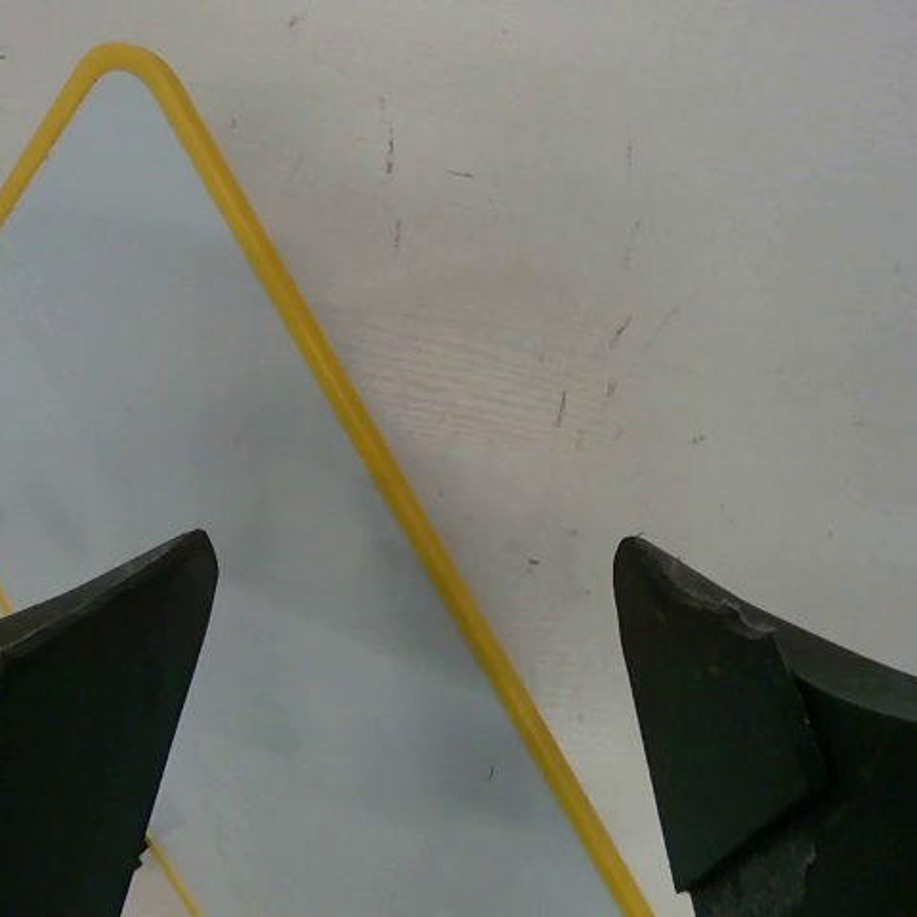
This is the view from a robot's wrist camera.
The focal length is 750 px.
> What advance is still needed to bring the fingertips level with the yellow strip at [130, 58], in centimetres?
10.0
> Which side would I find the yellow strip at [130, 58] on relative to my fingers, left or right?
left
